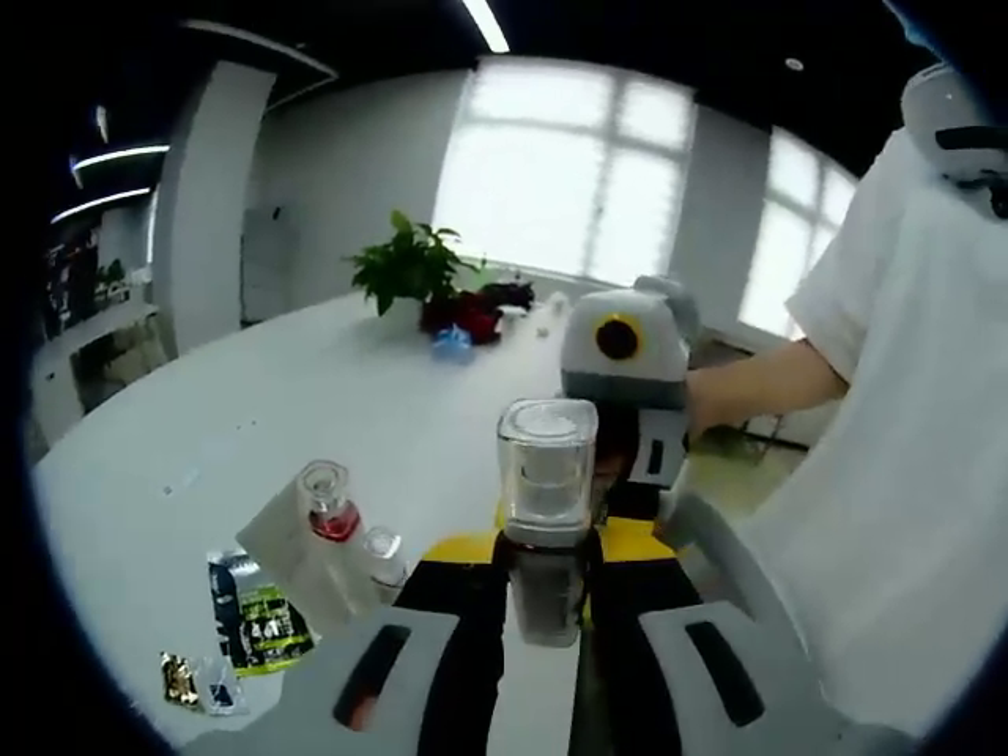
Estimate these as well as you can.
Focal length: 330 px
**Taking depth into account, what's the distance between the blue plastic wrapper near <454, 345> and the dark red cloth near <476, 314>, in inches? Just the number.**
8.5

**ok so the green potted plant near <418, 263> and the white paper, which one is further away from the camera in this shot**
green potted plant

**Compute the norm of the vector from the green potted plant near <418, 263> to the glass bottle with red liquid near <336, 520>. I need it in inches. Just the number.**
34.8

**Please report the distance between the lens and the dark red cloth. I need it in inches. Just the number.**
40.5

